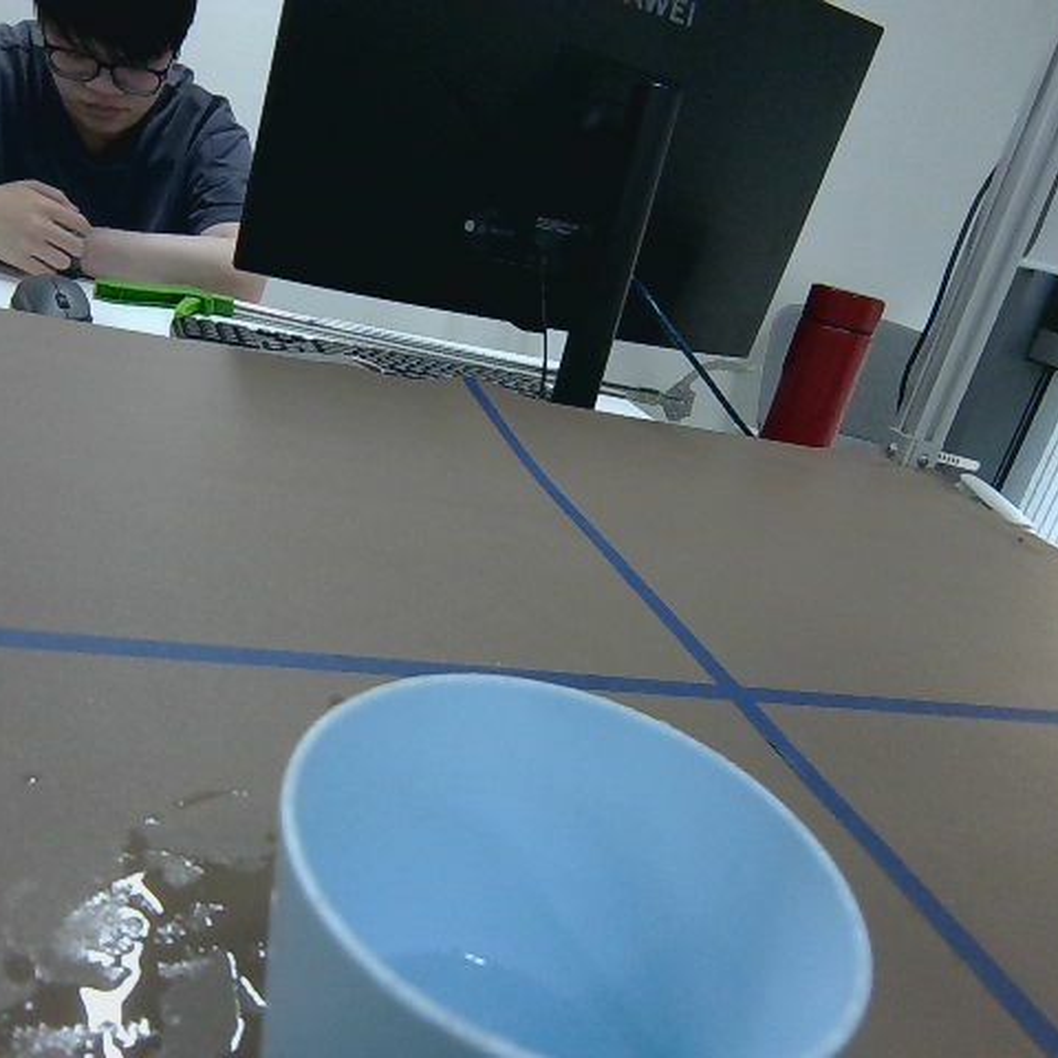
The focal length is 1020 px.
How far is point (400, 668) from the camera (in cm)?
33.7
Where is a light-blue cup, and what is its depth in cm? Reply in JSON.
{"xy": [523, 871], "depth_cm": 17.1}
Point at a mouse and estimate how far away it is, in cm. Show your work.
Location: (47, 296)
Edge pixels: (15, 289), (87, 301)
Size in the image = sqrt((87 - 15)**2 + (301 - 289)**2) = 73 px
Physical size ~ 7.1 cm
Depth = focal length * physical size / size in the image = 1020 * 7.1 / 73 = 99.2 cm
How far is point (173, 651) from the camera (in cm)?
31.5
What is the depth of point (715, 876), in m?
0.15
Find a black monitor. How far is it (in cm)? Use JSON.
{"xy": [470, 155], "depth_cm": 78.6}
